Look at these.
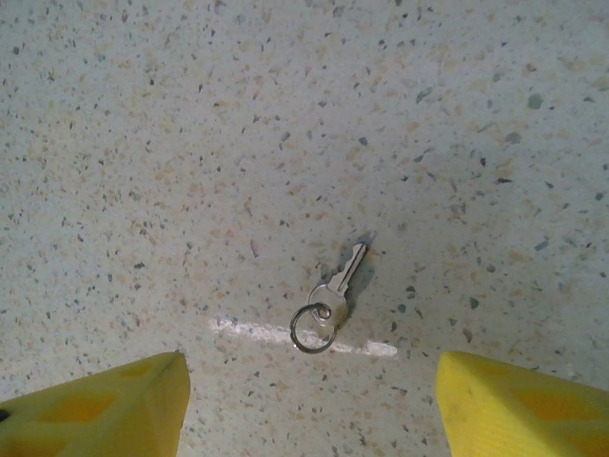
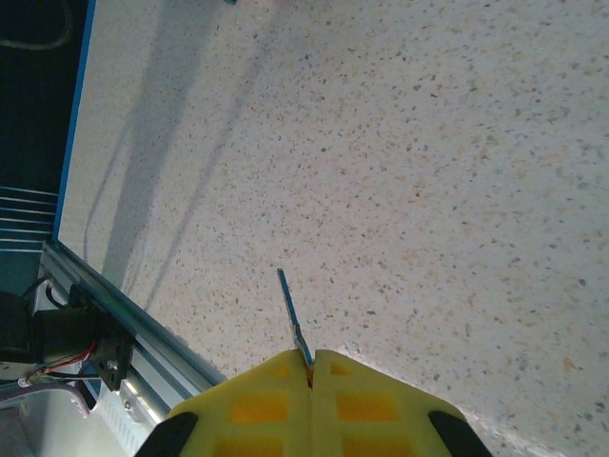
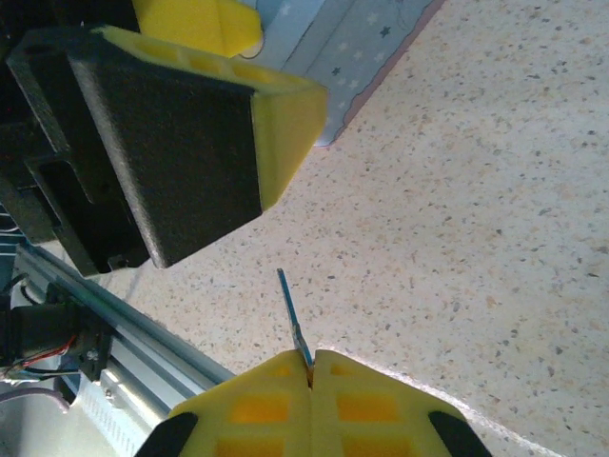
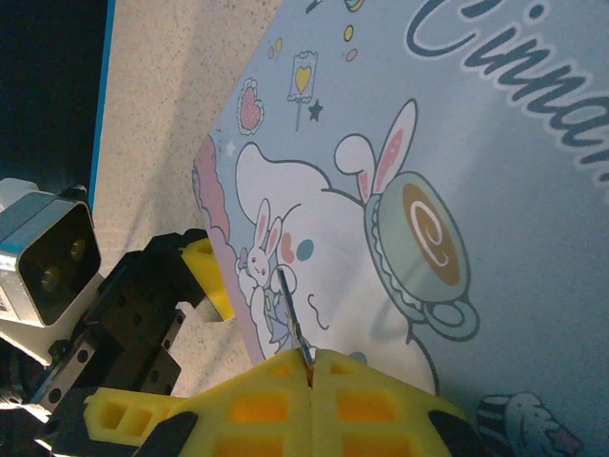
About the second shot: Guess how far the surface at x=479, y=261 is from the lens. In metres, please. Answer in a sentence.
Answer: In camera coordinates, the surface at x=479, y=261 has a depth of 0.180 metres.
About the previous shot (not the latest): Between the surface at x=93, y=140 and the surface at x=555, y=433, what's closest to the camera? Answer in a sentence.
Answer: Measured from the camera, the closer of the surface at x=93, y=140 and the surface at x=555, y=433 is the surface at x=93, y=140.
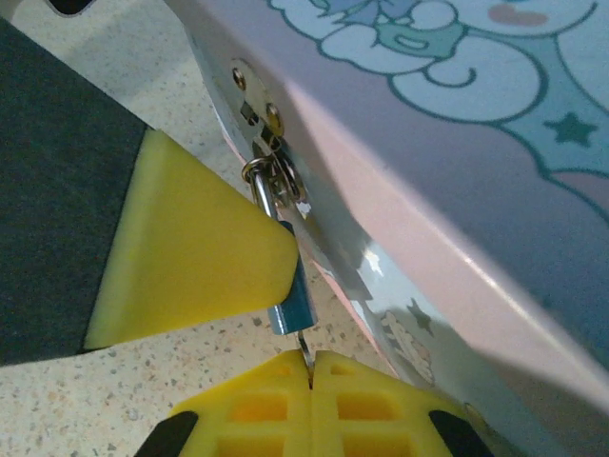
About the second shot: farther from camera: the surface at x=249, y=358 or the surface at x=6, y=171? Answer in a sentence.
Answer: Out of the surface at x=249, y=358 and the surface at x=6, y=171, the one further from the camera is the surface at x=6, y=171.
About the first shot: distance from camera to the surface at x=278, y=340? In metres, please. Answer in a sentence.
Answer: Seen from the camera, the surface at x=278, y=340 lies at a depth of 0.134 metres.
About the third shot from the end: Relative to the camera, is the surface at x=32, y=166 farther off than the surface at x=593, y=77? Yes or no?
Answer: no
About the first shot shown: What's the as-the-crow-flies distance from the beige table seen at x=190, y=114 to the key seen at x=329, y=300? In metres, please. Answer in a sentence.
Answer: The distance from the beige table seen at x=190, y=114 to the key seen at x=329, y=300 is 0.083 metres.
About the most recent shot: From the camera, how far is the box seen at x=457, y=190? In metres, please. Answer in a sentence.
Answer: The camera sees the box seen at x=457, y=190 at a depth of 0.040 metres.
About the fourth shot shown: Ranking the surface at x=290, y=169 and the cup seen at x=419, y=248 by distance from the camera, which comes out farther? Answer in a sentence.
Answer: In terms of distance to the camera, between the surface at x=290, y=169 and the cup seen at x=419, y=248 the larger belongs to the surface at x=290, y=169.
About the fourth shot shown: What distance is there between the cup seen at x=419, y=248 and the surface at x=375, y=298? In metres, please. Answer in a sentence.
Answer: The vector from the cup seen at x=419, y=248 to the surface at x=375, y=298 has a length of 0.017 metres.
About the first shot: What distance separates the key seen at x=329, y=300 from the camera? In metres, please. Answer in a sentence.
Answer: The camera is separated from the key seen at x=329, y=300 by 0.125 metres.
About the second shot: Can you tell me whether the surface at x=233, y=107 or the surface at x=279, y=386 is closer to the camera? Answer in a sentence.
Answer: Of the surface at x=233, y=107 and the surface at x=279, y=386, the one in front from the camera's view is the surface at x=279, y=386.
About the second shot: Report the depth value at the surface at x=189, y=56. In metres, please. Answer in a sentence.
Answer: The surface at x=189, y=56 appears at a camera distance of 0.383 metres.
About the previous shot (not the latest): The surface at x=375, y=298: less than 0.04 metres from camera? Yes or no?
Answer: no
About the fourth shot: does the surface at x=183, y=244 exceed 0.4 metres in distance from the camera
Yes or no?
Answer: no
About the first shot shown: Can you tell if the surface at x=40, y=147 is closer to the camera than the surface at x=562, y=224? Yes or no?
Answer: no
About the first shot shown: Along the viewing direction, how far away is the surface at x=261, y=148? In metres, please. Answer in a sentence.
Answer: The camera sees the surface at x=261, y=148 at a depth of 0.127 metres.
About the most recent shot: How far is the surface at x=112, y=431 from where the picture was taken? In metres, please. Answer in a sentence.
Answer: The surface at x=112, y=431 has a depth from the camera of 0.149 metres.
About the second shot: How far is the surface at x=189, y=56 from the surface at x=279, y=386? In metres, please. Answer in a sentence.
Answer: The Euclidean distance from the surface at x=189, y=56 to the surface at x=279, y=386 measures 0.393 metres.
